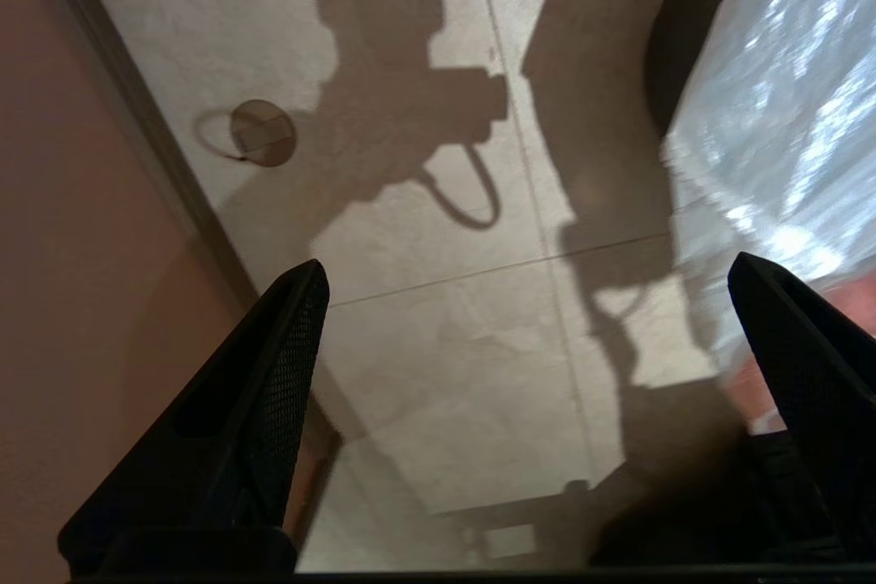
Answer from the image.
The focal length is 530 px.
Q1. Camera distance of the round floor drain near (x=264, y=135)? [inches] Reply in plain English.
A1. Measured from the camera, the round floor drain near (x=264, y=135) is 18.7 in away.

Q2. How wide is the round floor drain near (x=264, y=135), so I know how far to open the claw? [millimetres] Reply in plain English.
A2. The span of the round floor drain near (x=264, y=135) from edge to edge is 58 mm.

